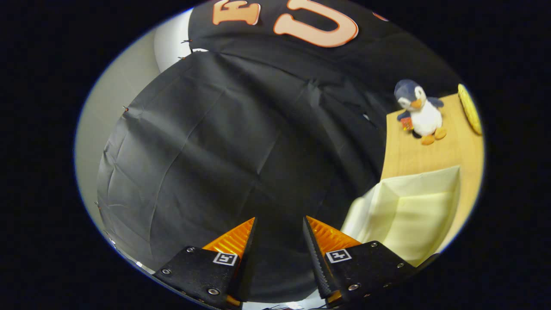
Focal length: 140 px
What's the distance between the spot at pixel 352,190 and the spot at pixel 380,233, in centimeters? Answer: 60.1 cm
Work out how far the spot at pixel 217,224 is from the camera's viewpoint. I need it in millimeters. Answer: 558 mm
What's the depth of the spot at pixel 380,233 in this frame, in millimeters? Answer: 237 mm
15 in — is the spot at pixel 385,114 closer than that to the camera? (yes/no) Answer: no
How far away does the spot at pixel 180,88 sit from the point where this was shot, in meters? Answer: 0.608 m
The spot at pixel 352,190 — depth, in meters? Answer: 0.800 m
